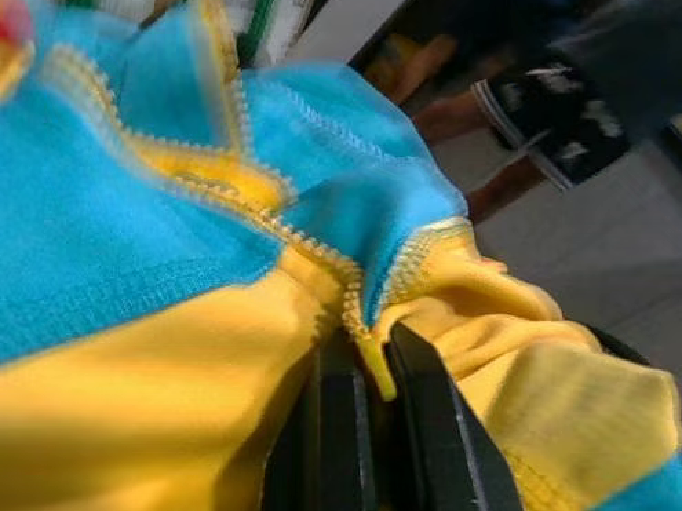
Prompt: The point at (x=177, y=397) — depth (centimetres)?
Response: 8.3

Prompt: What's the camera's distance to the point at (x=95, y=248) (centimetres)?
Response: 8.2

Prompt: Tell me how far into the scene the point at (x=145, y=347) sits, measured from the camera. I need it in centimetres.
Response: 8.1

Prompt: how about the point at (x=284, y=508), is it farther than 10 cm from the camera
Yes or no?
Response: No

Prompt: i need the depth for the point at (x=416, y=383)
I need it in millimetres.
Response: 85

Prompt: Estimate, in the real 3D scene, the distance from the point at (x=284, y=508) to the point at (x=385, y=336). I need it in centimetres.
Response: 4.2

